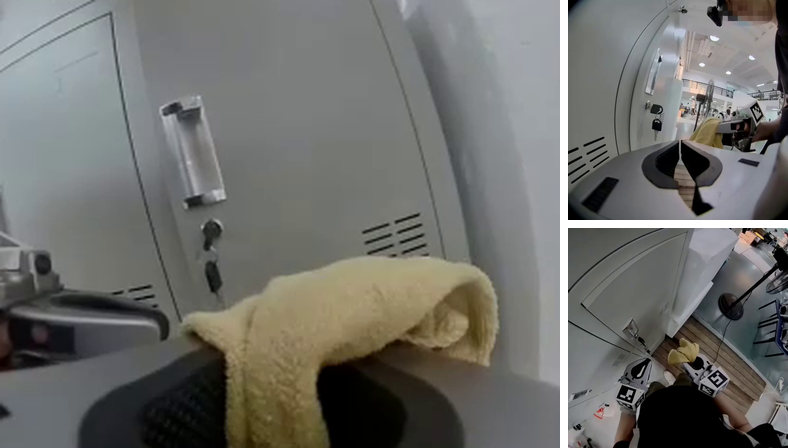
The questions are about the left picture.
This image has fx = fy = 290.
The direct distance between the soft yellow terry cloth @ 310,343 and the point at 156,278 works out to 0.257 m.
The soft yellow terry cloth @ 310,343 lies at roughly 0.078 m from the camera.
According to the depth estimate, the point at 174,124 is 0.259 m from the camera.
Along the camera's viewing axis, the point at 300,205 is 0.275 m out.
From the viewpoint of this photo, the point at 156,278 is 0.292 m away.
